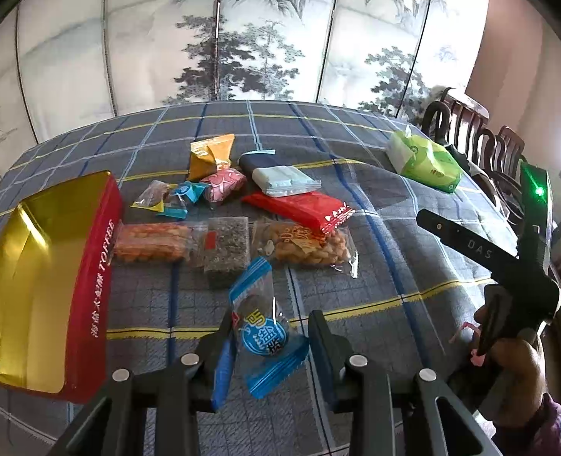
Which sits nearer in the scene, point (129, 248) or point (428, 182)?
point (129, 248)

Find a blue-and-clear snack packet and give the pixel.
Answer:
[262,325]

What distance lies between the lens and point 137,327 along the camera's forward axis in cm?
15.0

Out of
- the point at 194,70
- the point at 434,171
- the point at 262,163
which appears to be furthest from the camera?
the point at 194,70

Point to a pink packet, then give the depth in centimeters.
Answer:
(222,184), 24.8 centimeters

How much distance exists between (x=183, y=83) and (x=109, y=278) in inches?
37.94

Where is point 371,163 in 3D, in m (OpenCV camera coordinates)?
(0.158, -0.114, 0.378)

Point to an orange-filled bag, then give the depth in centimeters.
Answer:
(151, 241), 19.1 centimeters

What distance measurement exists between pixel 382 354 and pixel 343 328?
4.2 centimetres

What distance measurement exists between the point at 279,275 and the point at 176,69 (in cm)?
100.3

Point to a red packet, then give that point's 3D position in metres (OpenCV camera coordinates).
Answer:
[301,209], at (0.020, -0.018, 0.226)

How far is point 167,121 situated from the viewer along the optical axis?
428mm

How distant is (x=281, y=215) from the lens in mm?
241

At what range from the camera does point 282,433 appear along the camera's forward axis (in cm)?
11.3

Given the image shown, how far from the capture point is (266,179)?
0.812 feet

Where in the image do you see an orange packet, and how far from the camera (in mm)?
[211, 155], 254 mm

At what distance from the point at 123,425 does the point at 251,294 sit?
7.6cm

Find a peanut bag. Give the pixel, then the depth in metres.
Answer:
(305, 243), 0.208 metres

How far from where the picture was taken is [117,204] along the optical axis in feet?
0.710

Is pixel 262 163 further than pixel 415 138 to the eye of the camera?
No

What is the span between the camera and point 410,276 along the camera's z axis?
21.8cm

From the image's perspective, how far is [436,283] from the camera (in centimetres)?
21.5

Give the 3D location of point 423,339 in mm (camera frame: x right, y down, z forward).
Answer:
(134, 98, 170)
